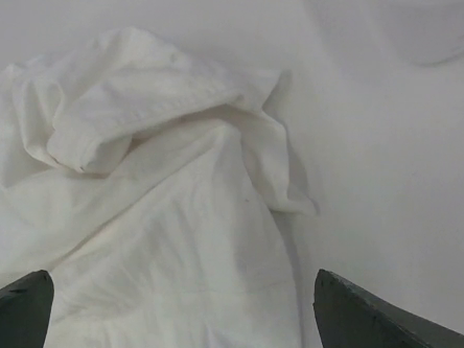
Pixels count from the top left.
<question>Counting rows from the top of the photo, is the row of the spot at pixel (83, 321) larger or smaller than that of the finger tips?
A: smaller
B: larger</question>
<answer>B</answer>
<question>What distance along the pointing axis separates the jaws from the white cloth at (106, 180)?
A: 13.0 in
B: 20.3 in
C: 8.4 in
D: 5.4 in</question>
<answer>D</answer>
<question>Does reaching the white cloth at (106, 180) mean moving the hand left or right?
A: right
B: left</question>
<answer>B</answer>
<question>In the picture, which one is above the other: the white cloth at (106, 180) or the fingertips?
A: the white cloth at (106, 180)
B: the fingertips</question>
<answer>A</answer>
